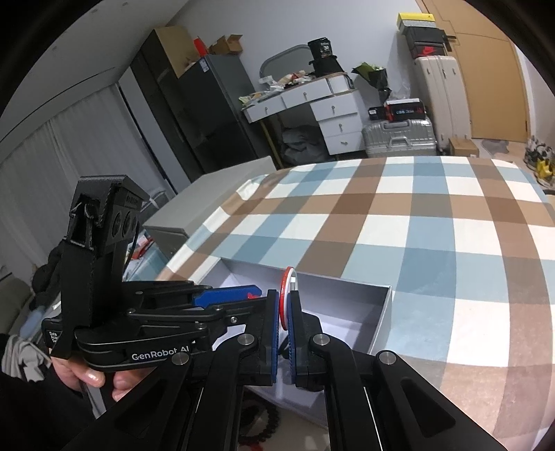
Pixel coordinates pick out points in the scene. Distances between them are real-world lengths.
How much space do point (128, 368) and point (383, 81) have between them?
1912 mm

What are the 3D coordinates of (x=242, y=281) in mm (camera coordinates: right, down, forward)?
(-48, 47, 244)

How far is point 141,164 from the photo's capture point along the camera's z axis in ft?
8.28

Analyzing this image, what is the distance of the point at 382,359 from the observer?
0.206 ft

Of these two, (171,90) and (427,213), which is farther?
(171,90)

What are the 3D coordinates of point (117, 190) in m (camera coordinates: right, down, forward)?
(-0.084, -0.025, 0.081)

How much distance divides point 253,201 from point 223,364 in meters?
0.46

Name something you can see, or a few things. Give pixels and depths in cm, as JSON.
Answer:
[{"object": "badge", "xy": [284, 295], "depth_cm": 12.0}, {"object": "box", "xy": [347, 288], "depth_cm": 14.8}]

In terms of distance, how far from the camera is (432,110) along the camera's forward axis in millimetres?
952

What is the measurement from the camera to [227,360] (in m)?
0.07

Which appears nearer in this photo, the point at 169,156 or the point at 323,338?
the point at 323,338

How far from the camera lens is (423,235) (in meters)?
0.22

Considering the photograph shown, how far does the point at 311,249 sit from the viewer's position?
285mm

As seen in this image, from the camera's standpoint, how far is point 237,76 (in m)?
1.62

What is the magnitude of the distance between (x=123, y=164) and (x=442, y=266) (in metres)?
3.47

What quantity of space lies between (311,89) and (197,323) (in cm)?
164.9

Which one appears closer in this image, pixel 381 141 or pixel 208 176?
pixel 208 176

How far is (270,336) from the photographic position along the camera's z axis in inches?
3.26
